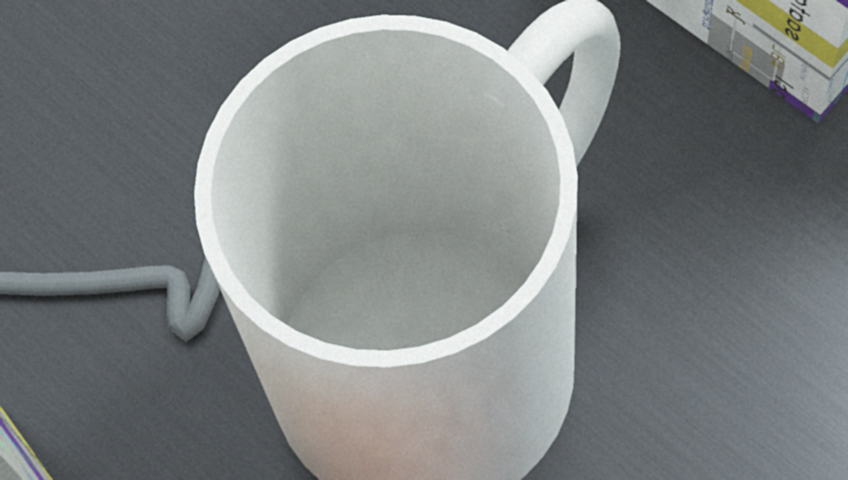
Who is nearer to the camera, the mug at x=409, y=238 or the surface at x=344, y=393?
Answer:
surface at x=344, y=393
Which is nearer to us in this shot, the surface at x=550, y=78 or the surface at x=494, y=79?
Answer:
surface at x=494, y=79
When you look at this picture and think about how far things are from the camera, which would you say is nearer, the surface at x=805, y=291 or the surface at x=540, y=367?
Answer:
surface at x=540, y=367
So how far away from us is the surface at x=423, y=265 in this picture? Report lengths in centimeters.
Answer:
49.5
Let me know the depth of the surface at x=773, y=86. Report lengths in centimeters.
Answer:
50.8
